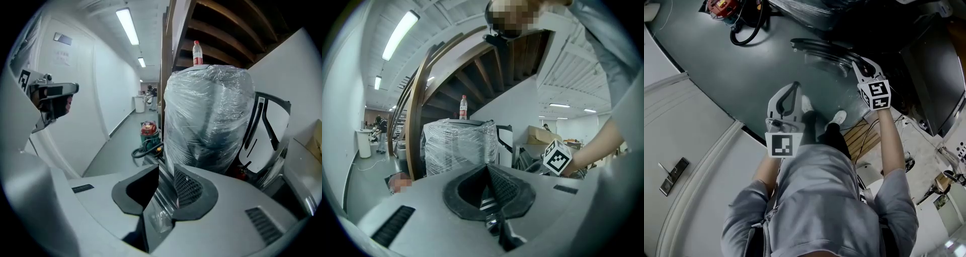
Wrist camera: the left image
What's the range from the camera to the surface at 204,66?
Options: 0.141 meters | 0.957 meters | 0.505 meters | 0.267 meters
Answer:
0.267 meters
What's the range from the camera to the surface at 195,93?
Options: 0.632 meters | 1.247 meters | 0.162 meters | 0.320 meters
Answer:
0.320 meters
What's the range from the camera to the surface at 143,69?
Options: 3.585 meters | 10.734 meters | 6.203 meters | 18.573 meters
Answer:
3.585 meters
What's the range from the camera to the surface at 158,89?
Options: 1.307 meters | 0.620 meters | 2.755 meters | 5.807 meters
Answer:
2.755 meters
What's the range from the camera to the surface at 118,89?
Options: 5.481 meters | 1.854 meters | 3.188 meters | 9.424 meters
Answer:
1.854 meters
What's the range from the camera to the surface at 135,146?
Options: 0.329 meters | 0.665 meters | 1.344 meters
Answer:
1.344 meters
